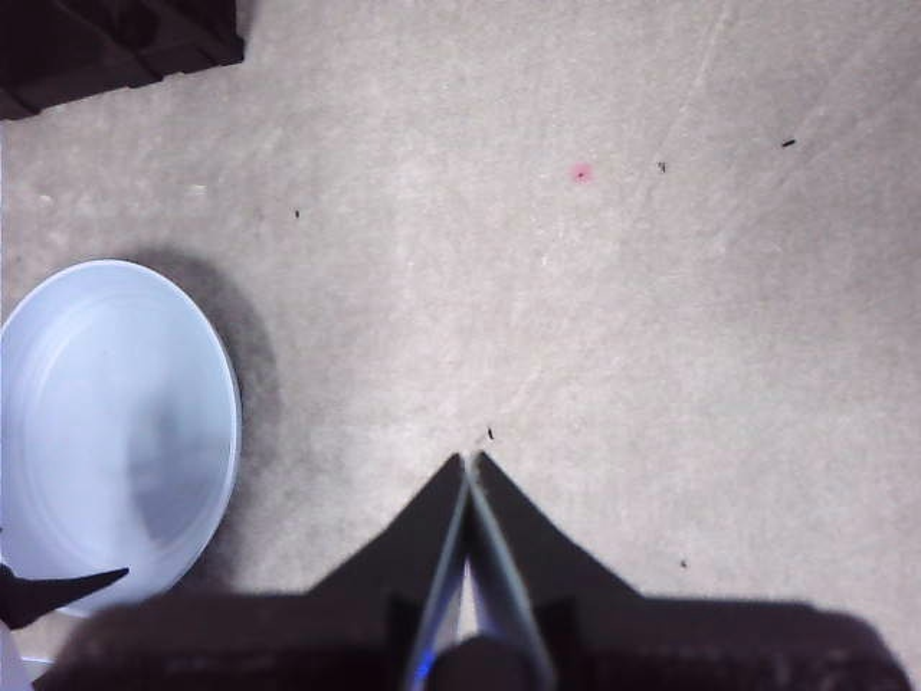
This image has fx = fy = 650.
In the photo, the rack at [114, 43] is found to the left of the gripper.
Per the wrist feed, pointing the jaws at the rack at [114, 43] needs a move up.
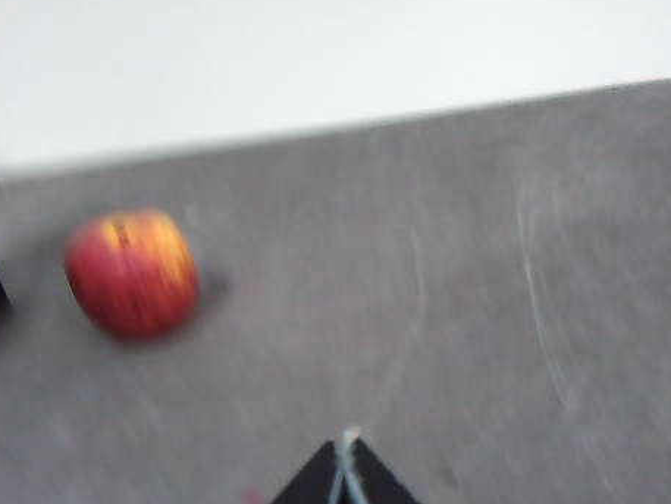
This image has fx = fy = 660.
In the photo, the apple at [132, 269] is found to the left of the gripper.
